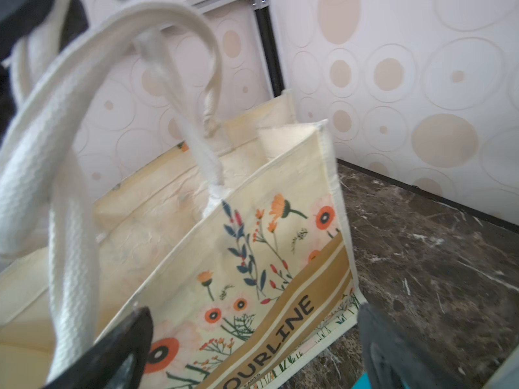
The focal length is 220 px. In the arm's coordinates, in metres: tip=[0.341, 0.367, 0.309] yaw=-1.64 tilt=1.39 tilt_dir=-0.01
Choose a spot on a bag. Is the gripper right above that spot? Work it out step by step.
Bag: at (249, 293)
Where the gripper would land: below the picture
Offset right in the picture ≈ -0.032 m
Offset up in the picture ≈ 0.065 m
Picture right, in the arm's axes = (cos(yaw), sin(yaw)) = (cos(-1.64), sin(-1.64)) = (-0.069, -0.998)
Picture up, in the arm's axes = (-sin(yaw), cos(yaw)) = (0.998, -0.069)
Move = offset right × picture right + offset up × picture up = -0.032 × (-0.069, -0.998) + 0.065 × (0.998, -0.069) = (0.067, 0.027) m
Goal = tip + move = (0.341, 0.367) + (0.067, 0.027) = (0.408, 0.394) m
Length of the move = √(0.067² + 0.027²) = 0.072 m
Lined up (within 0.02 m)? 0.072 ≥ 0.02, so no
